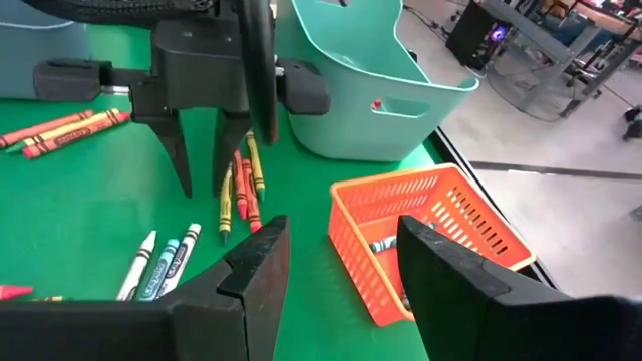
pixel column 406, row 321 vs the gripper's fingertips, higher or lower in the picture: lower
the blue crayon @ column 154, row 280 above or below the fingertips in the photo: below
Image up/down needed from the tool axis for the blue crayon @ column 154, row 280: down
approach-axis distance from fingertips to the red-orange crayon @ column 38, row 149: 0.154m
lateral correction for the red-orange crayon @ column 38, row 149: left
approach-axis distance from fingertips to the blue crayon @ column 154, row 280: 0.083m
